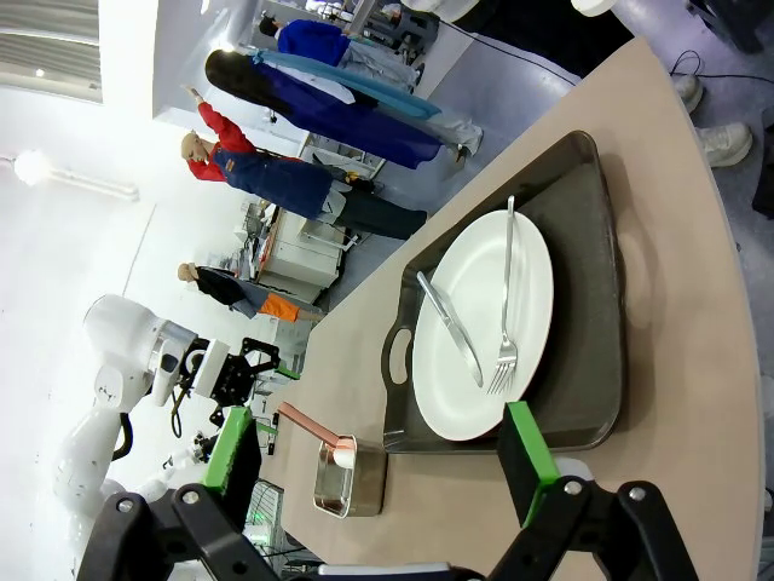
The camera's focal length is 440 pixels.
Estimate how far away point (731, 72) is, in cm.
91.7
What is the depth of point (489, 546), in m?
0.375
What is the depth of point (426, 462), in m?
0.526
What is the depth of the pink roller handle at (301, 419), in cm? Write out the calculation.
True span ≈ 10.6 cm
Opposite edges: (279, 405), (337, 443)
Span in the image = √((337 − 279)² + (443 − 405)²) = 69 px
Depth = focal length × true span ÷ span in the image = 440 × 10.6 ÷ 69 = 67.6 cm
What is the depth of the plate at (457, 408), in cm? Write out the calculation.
True span ≈ 22.9 cm
Opposite edges: (454, 439), (506, 232)
Span in the image = √((506 − 454)² + (439 − 232)²) = 213 px
Depth = focal length × true span ÷ span in the image = 440 × 22.9 ÷ 213 = 47.3 cm
